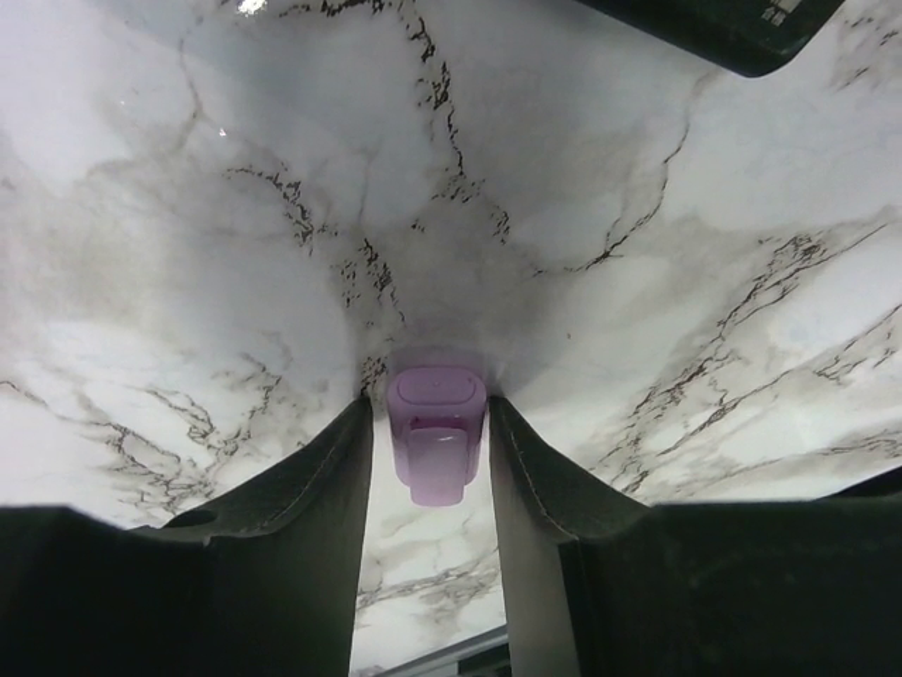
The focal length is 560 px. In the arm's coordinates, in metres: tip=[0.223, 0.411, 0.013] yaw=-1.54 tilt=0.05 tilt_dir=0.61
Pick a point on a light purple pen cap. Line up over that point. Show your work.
Light purple pen cap: pixel (437, 402)
Where the gripper would land: (432, 414)
Offset right in the picture: about 0.002 m
Offset up in the picture: about 0.018 m
Picture right, in the arm's axes = (cos(yaw), sin(yaw)) = (cos(-1.54), sin(-1.54)) = (0.031, -1.000)
Picture up, in the arm's axes = (-sin(yaw), cos(yaw)) = (1.000, 0.031)
Move = offset right * picture right + offset up * picture up = 0.002 * (0.031, -1.000) + 0.018 * (1.000, 0.031) = (0.018, -0.001) m
New position = tip + move = (0.223, 0.411) + (0.018, -0.001) = (0.241, 0.410) m
Distance to move = sqrt(0.018^2 + (-0.001)^2) = 0.018 m
Lined up already (within 0.02 m)? 0.018 < 0.02, so yes
